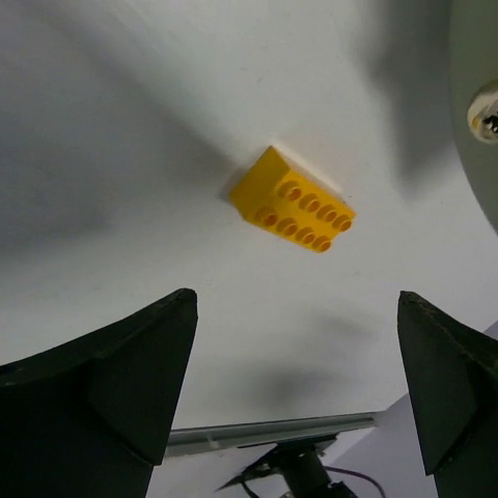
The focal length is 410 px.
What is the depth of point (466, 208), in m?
0.338
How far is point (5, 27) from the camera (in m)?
0.108
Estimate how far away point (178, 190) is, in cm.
17.5
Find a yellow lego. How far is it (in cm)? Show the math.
Location: (274, 197)
Edges: (272, 232), (313, 180)
Size in the image = √((313 − 272)² + (232 − 180)²) = 66 px
Physical size ≈ 3.2 cm
Distance = focal length × physical size ÷ size in the image = 410 × 3.2 ÷ 66 = 19.9 cm
